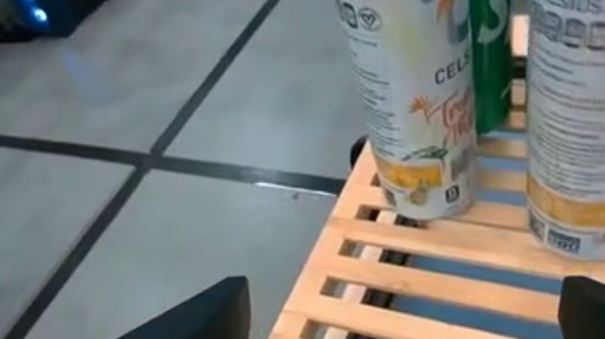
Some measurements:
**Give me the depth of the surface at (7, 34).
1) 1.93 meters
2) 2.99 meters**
2) 2.99 meters

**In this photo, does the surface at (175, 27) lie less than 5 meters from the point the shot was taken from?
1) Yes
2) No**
1) Yes

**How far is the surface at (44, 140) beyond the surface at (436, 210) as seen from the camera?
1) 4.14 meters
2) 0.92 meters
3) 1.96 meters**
3) 1.96 meters

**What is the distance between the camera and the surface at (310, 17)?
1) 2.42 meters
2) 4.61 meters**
1) 2.42 meters

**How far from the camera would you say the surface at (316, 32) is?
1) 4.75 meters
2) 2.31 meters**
2) 2.31 meters

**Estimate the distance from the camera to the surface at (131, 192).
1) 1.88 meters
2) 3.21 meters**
1) 1.88 meters

